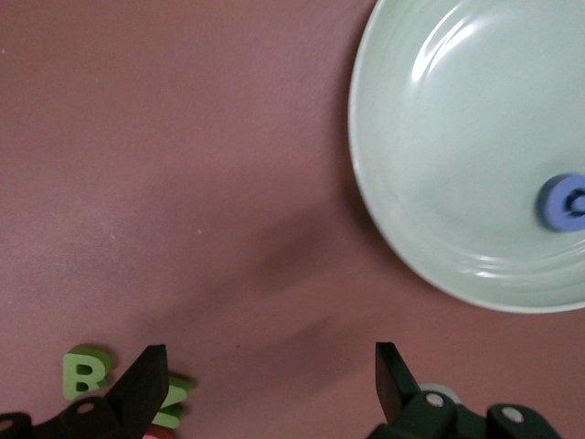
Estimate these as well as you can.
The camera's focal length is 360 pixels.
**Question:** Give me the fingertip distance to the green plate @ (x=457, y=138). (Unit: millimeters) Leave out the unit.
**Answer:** 143

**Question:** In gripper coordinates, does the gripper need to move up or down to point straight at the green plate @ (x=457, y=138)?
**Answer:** up

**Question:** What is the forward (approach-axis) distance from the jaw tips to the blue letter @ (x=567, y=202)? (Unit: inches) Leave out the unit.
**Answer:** 1.2

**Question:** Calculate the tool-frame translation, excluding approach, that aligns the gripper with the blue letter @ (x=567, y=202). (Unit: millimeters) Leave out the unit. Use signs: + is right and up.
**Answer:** [157, 66]

